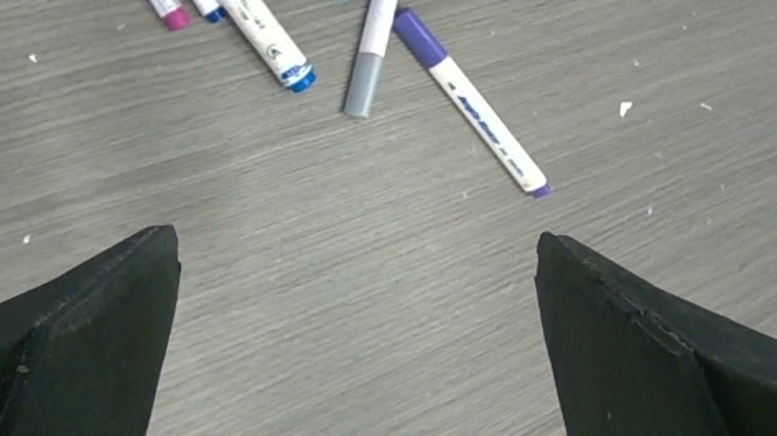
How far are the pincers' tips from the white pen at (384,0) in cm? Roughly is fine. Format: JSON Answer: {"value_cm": 21}
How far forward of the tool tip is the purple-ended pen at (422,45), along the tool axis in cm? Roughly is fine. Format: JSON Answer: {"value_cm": 18}
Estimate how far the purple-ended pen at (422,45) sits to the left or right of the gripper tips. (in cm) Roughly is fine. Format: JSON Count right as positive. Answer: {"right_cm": 3}
